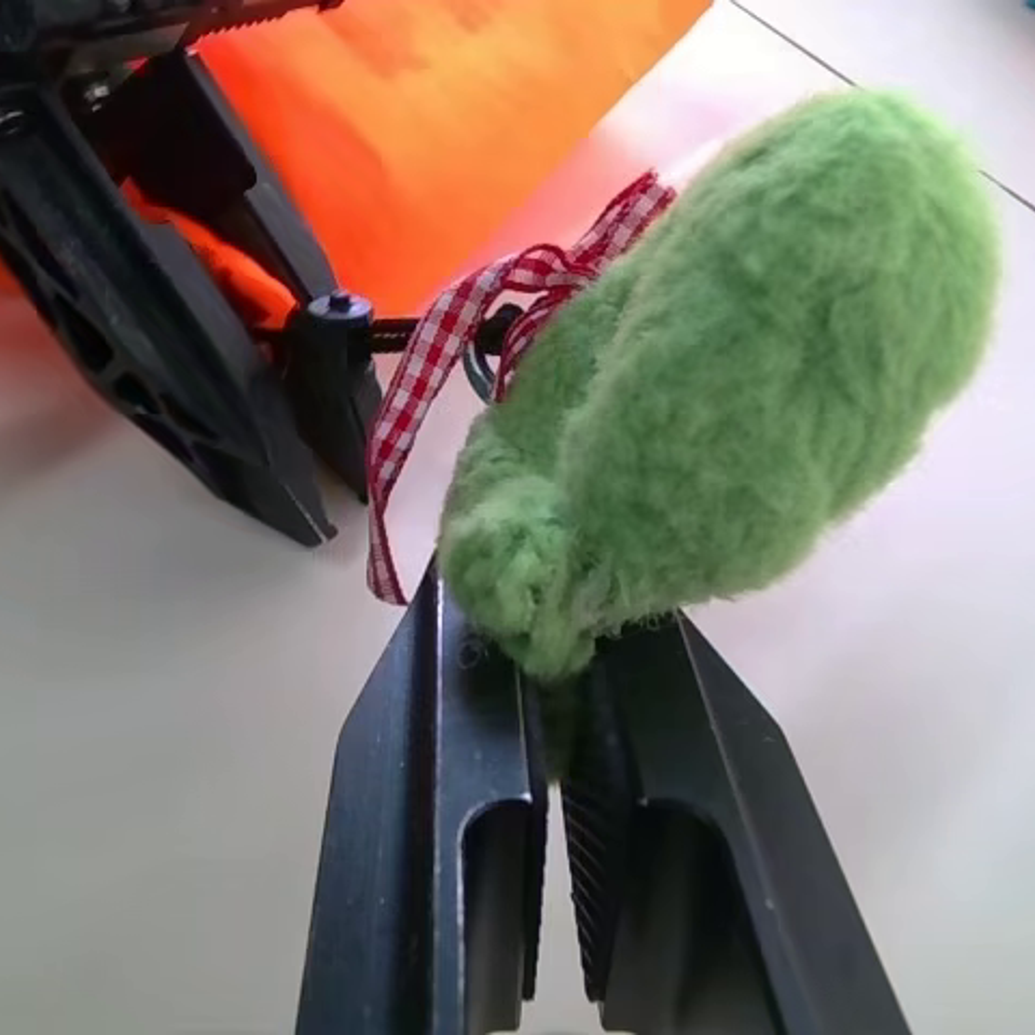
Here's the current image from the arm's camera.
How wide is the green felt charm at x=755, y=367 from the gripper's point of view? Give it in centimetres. Measured across, the green felt charm at x=755, y=367 comes to 2.9 cm.
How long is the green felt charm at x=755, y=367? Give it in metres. Along its longest axis, the green felt charm at x=755, y=367 measures 0.048 m.
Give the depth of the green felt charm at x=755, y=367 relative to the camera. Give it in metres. In this image, the depth of the green felt charm at x=755, y=367 is roughly 0.058 m.
